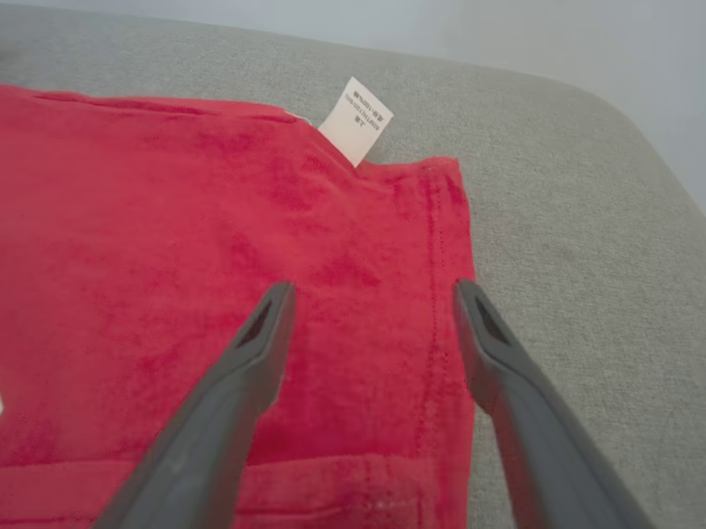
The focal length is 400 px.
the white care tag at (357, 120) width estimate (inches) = 0.9
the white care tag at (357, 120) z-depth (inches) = 6.9
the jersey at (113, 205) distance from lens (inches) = 6.0
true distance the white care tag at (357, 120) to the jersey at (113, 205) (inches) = 4.1
